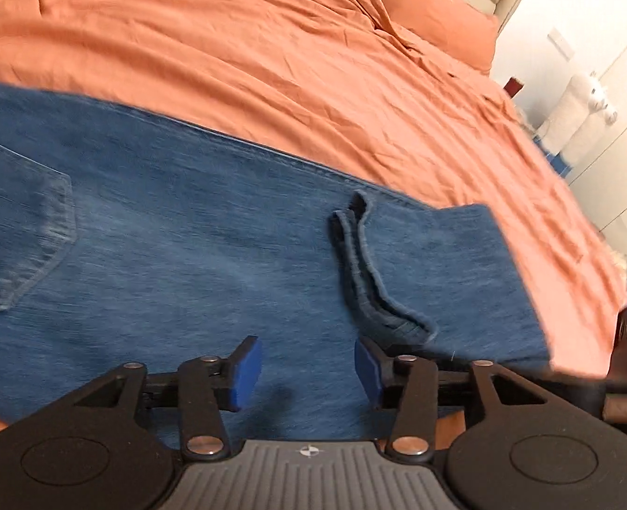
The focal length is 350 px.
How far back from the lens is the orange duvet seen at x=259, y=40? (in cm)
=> Approximately 46.5 centimetres
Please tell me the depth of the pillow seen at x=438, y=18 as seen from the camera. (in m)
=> Approximately 0.943 metres
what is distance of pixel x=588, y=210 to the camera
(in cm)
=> Approximately 175.4 centimetres
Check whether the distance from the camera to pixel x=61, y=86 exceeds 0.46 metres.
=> No
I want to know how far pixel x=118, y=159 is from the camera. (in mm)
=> Approximately 203 millimetres
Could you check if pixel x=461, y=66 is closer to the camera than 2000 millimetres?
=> Yes
